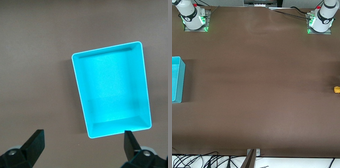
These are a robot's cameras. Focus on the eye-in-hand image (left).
The bin at (107, 48) is located 0.350 m from the end effector's fingertips.
